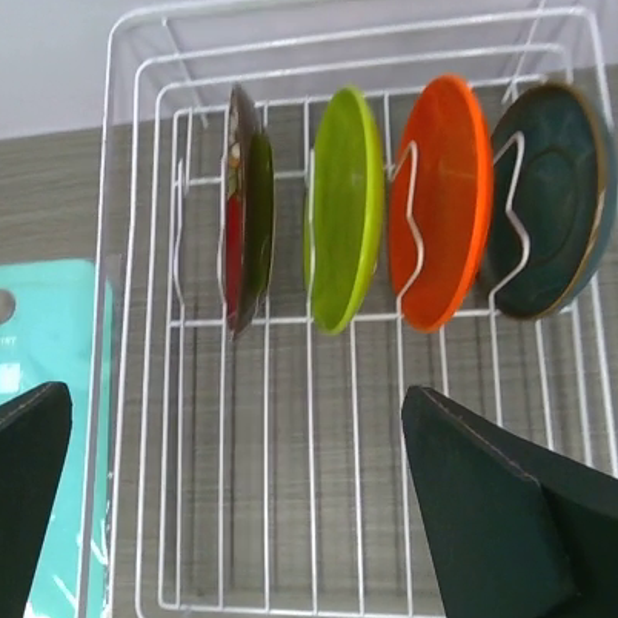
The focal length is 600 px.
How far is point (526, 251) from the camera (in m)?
0.340
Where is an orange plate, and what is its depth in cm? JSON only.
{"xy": [448, 128], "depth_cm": 34.2}
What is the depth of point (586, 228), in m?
0.306
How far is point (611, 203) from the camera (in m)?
0.297
